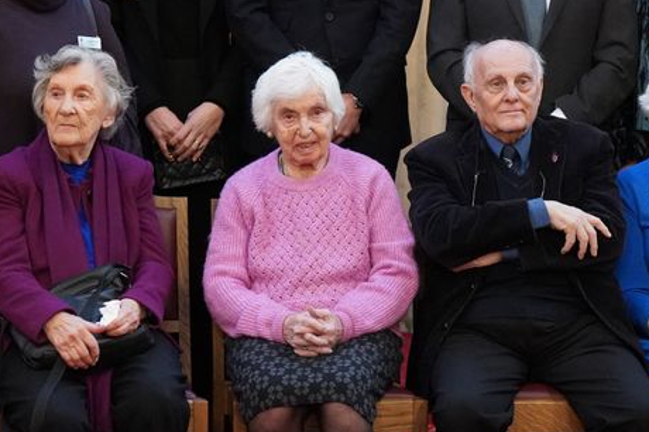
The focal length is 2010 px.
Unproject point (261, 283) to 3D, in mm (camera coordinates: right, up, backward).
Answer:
(-144, -154, -4621)

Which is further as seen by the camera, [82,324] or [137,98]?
[137,98]

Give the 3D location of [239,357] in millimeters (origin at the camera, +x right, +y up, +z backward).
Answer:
(-191, -317, -4503)

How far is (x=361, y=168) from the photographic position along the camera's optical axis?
4.67 metres

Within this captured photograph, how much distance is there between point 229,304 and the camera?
4.55 m

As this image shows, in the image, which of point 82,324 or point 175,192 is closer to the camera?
point 82,324

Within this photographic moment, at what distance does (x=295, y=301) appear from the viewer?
4.58m

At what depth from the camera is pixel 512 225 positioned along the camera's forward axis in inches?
179

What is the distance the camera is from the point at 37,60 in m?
4.62

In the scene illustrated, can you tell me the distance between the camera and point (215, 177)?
5.23 meters

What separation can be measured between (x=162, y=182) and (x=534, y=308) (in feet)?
3.61

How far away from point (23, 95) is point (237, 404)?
0.94 meters

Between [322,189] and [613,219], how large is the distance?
0.66m

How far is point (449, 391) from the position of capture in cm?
450

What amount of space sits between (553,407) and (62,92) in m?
1.30

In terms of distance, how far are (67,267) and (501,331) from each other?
1.00 metres

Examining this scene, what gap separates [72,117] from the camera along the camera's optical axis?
4497 millimetres

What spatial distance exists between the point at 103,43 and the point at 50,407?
1.04 metres

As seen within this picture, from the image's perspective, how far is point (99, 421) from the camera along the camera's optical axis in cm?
438

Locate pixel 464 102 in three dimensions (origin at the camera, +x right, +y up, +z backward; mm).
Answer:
(343, 278, -4955)
